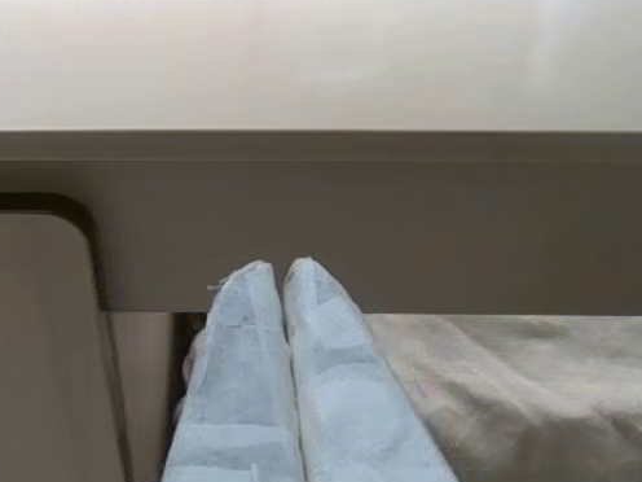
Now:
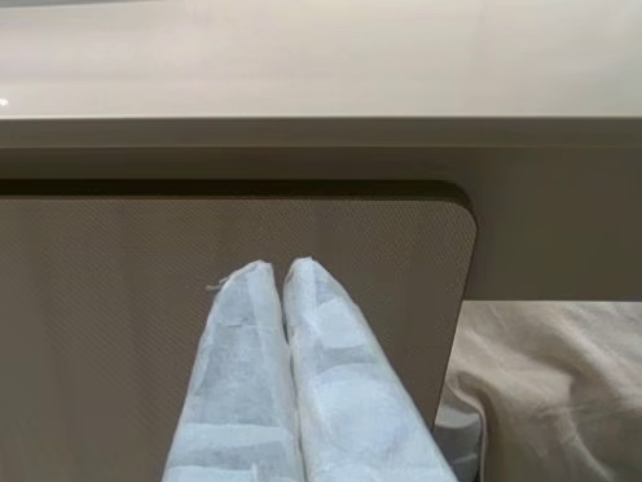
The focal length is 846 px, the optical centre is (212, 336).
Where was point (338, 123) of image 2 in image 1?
out of view
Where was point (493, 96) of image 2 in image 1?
[85, 111]
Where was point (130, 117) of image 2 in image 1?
out of view
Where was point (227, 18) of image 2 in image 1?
out of view
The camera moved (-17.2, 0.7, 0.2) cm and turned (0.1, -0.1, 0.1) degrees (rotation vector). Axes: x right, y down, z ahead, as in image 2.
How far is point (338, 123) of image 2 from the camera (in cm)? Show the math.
Match in image 1: out of view, so can't triangulate
Depth by eye ≈ 34.7 cm
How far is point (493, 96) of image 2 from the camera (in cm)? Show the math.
Match in image 1: (85, 111)
Lens distortion: small
With the camera's turn undone = (85, 111) rotated by (-0.1, 0.1, -0.1) degrees = (86, 113)
Parallax in x = 86 − 493 = -407 px
Pixels from centre = 86 − 212 = -126 px
Depth = (focal length × move right − pixels from centre × move ahead) ÷ parallax = (846 × (-17.2) − (-126) × 0.2) ÷ (-407) = (-14551.2 − (-25.2)) ÷ (-407) = -14526 ÷ (-407) = 35.7 cm
